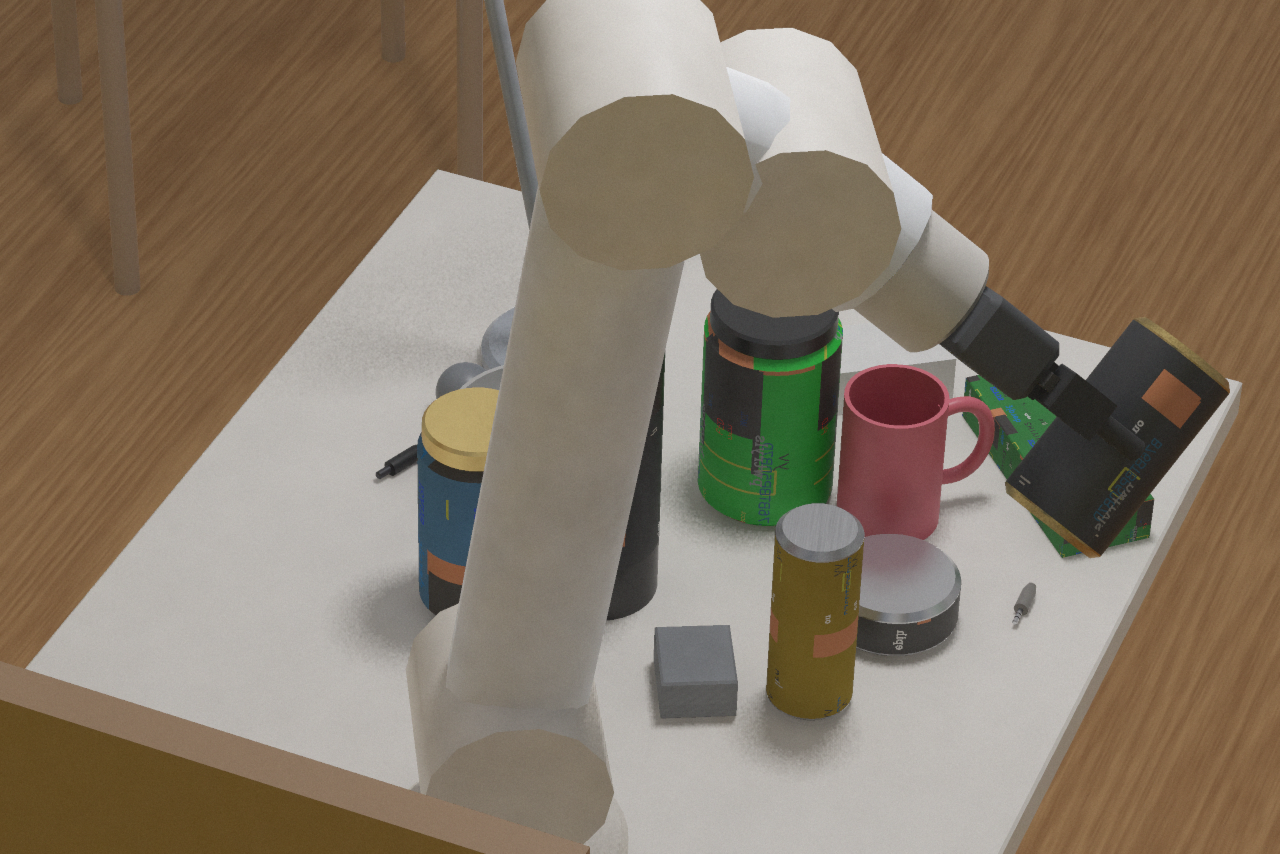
**Answer this for the image: point (1175,268) closer to the camera than the plug at pixel (1024,601)? Format: JSON**
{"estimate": false}

**Measure the straight-line distance from point (849,564) to the plug at pixel (1024,601). In meters, please. Format: JSON**
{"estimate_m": 0.19}

**What's the straight distance from point (1175,268) over to the can at pixel (906,596)? In meters, please. Format: JSON**
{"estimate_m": 2.02}

**Tell me the depth offset from point (849,564) to point (48,574). In meters, please. Format: JSON**
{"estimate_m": 1.62}

**How far does the camera sit from the can at pixel (906,596)? In meters, please. Format: JSON**
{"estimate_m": 2.53}

**Depth of the block at pixel (695,671) from the viewer? In meters, please. Format: JSON**
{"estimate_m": 2.48}

**Is the camera more than 5.1 m away from point (337,427)? Format: JSON**
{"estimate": false}

**Can you tell how far point (895,539) is from the camera? In meters, please. Format: JSON**
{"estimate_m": 2.57}

